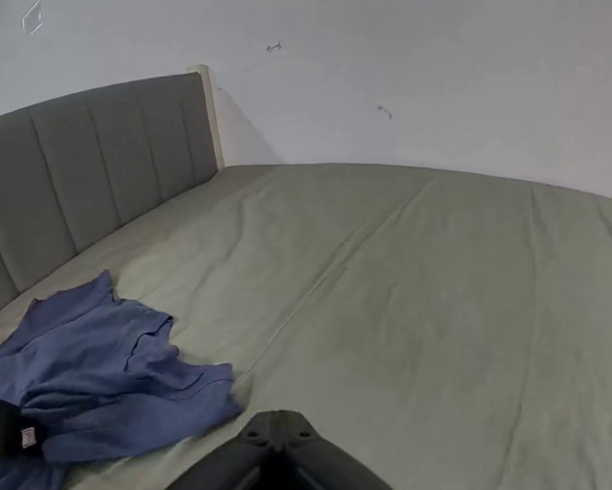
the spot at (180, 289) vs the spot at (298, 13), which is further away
the spot at (298, 13)

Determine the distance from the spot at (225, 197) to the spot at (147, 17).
87.2 cm

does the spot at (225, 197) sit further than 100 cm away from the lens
nope

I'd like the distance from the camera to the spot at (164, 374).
30.3 cm

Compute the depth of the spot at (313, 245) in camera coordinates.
54.8 cm

